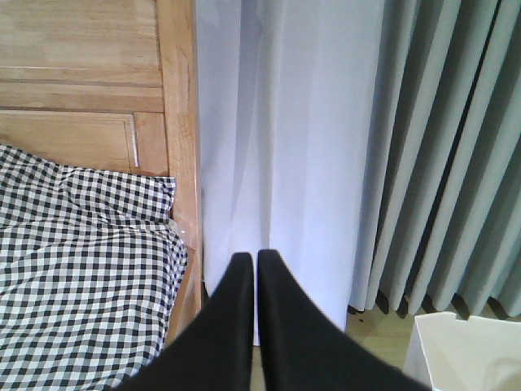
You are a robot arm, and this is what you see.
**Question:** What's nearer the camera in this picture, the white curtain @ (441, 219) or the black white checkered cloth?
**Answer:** the black white checkered cloth

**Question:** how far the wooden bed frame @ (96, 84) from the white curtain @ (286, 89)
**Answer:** 16 in

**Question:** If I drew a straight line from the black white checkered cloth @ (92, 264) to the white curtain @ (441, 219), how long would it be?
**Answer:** 39 in

